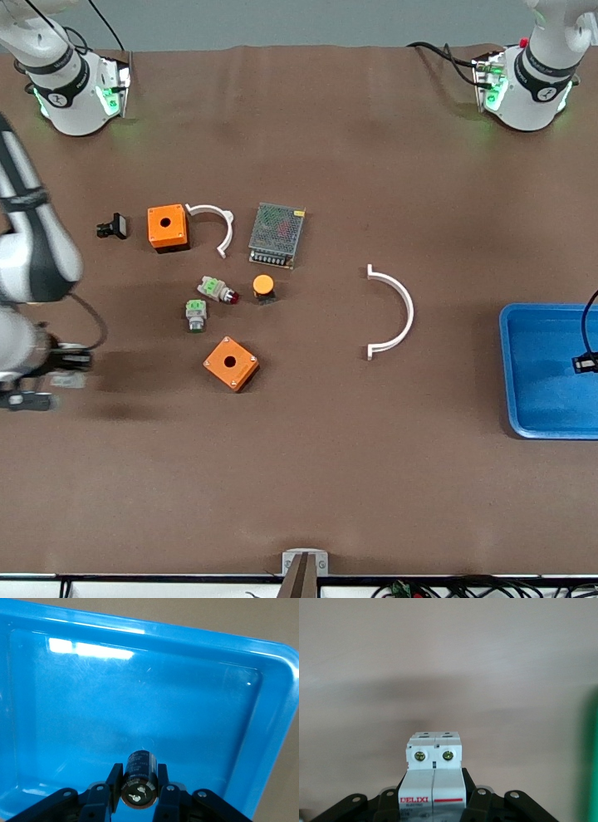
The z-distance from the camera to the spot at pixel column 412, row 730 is 10 inches.
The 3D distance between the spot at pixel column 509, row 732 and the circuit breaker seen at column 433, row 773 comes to 6 inches.
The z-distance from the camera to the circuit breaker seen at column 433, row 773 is 5 inches.
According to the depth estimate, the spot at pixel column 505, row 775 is 10 inches from the camera.
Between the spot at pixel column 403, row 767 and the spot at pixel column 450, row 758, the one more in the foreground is the spot at pixel column 450, row 758.
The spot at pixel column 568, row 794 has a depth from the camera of 10 inches.
